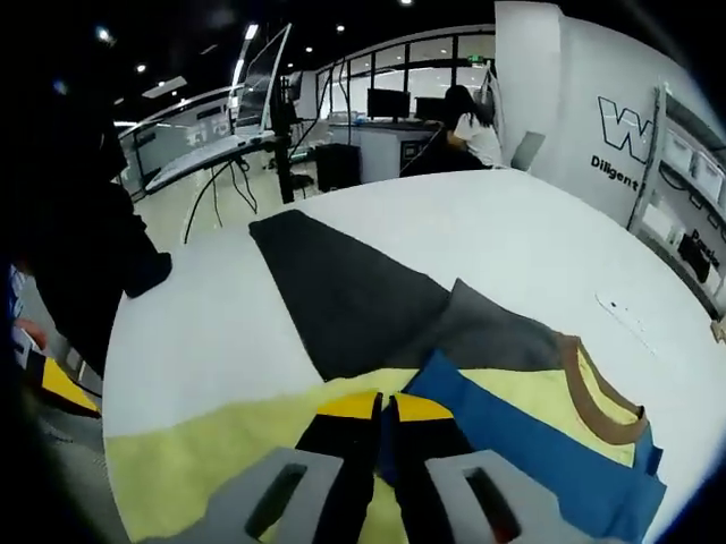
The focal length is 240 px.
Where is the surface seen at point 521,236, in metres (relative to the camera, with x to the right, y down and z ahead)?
(0.224, -0.073, 0.319)

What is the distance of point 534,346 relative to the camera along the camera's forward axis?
0.541 feet

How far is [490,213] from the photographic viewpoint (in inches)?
14.74

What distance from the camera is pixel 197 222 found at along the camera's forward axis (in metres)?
2.065

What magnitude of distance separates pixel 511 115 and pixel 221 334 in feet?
8.206

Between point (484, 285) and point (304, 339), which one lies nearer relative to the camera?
point (304, 339)

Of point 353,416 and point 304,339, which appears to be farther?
point 304,339

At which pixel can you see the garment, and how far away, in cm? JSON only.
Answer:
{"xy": [533, 448], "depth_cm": 10.3}

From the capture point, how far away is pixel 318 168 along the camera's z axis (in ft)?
7.300

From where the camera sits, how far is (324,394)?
0.138 m

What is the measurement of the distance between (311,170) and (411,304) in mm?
3407

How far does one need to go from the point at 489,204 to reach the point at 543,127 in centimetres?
199.7

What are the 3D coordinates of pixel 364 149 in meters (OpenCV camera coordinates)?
(-0.111, -1.257, 1.991)

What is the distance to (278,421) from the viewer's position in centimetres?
12.6

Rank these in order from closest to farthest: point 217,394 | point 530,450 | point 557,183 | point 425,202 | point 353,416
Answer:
point 353,416 → point 530,450 → point 217,394 → point 425,202 → point 557,183

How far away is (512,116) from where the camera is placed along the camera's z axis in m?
1.530

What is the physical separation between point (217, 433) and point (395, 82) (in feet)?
15.699

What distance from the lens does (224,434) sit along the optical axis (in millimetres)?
113
